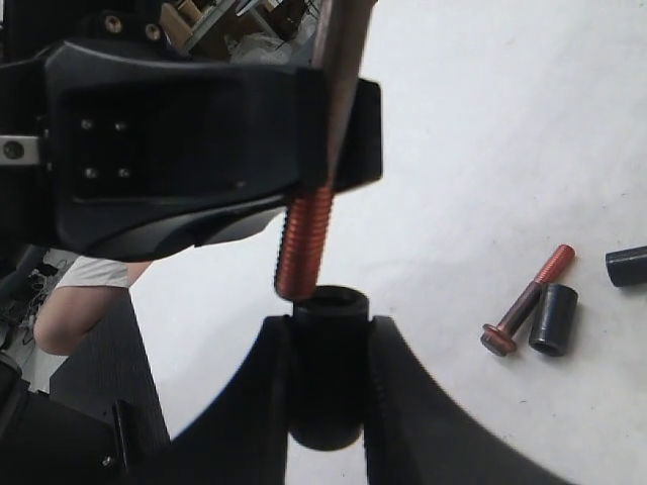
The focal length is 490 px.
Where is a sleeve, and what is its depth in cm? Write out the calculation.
Pixel: (326, 394)
Opposite edges: (325, 451), (330, 286)
Span in pixels = √((330 - 325)² + (451 - 286)²) = 165 px
Real span ≈ 3.5 cm
Depth = focal length · real span / span in pixels = 490 · 3.5 / 165 = 10.4 cm
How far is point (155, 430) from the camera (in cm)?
44.8
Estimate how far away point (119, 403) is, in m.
0.503
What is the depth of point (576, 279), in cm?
27.6
